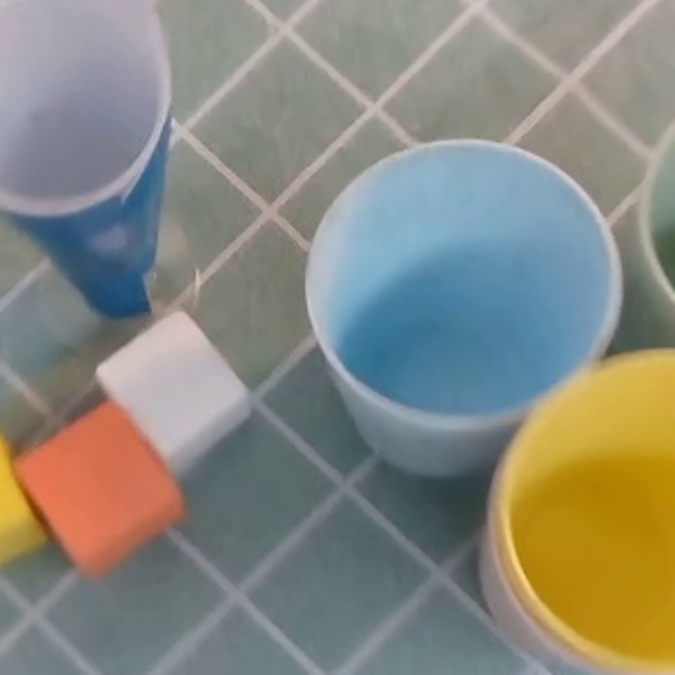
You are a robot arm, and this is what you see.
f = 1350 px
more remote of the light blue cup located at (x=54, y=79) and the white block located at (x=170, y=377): the white block
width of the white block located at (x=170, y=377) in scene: 0.040 m
